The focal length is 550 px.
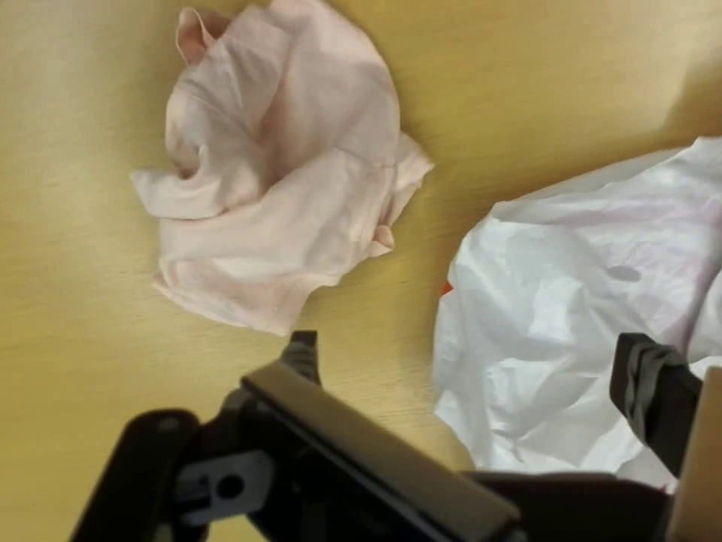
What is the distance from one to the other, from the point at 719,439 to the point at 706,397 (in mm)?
18

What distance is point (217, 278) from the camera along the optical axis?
0.427m

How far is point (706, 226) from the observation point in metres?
0.375

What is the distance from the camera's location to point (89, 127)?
430 millimetres

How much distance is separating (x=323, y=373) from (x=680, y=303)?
29.6 cm

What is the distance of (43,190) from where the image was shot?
46.0cm

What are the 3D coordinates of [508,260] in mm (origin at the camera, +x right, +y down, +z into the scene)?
(105, -7, 395)

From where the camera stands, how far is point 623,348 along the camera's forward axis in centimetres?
15.6

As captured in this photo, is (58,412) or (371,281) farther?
(58,412)

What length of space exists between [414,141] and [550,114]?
0.096 m

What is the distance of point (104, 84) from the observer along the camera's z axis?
1.357 feet

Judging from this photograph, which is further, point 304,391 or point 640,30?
point 640,30

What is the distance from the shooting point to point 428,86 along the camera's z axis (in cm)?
38.7

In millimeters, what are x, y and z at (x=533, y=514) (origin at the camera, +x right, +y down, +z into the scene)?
(23, 32, 72)

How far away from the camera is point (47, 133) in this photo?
1.431 feet

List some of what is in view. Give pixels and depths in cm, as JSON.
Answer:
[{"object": "shirt", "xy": [286, 165], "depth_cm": 42.0}, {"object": "bag", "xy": [541, 323], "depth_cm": 39.4}]

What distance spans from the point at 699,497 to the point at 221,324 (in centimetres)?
45.3

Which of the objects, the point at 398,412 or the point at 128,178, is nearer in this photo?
the point at 128,178
